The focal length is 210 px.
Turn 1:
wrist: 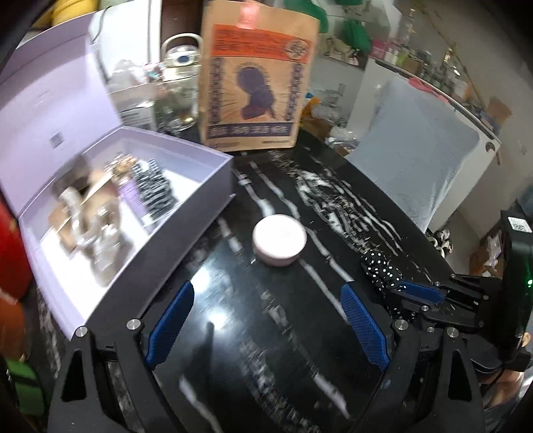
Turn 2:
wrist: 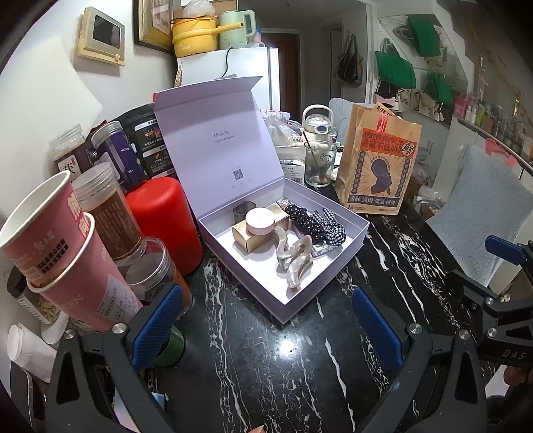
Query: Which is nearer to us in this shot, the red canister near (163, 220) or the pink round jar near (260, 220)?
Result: the red canister
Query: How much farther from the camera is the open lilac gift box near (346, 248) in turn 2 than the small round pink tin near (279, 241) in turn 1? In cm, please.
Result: 10.3 centimeters
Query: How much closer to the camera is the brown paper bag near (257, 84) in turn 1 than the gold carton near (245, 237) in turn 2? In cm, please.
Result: 11.3 centimeters
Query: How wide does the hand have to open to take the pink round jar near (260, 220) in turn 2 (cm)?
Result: roughly 4.9 centimeters
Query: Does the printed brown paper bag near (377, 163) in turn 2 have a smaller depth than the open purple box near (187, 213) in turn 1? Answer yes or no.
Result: no
